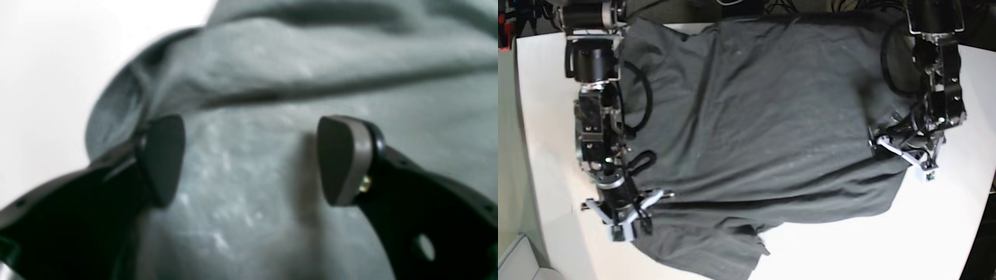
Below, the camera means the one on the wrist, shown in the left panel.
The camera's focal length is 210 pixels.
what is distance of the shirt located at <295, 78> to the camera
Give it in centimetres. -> 11.5 centimetres, roughly.
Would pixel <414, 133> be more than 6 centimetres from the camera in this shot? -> yes
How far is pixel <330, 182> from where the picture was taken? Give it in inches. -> About 3.5 inches from the camera.
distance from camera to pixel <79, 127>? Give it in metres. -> It's roughly 0.114 metres from the lens.
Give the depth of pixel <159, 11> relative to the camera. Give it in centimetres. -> The depth is 11.5 centimetres.
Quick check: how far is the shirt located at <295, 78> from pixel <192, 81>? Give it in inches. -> I get 2.2 inches.
